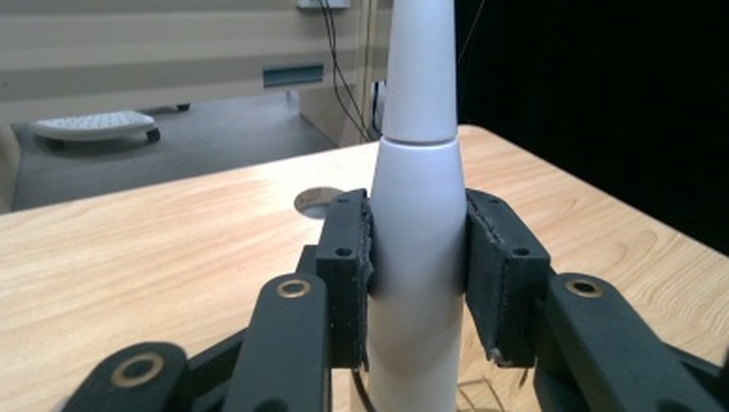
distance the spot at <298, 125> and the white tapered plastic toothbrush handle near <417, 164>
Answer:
Straight line: 176.4 cm.
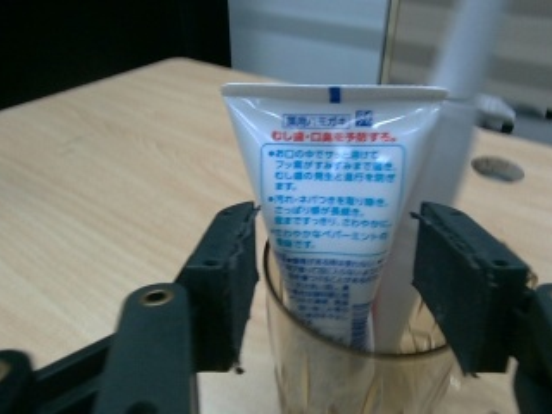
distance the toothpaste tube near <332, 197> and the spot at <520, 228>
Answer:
Straight line: 25.7 cm.
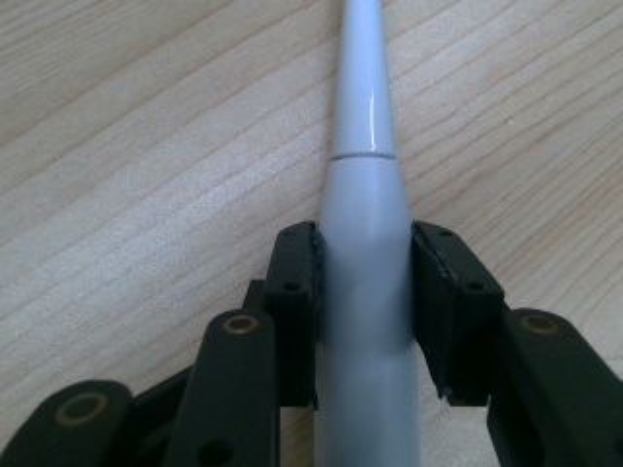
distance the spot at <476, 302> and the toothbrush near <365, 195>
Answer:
Straight line: 3.0 cm.
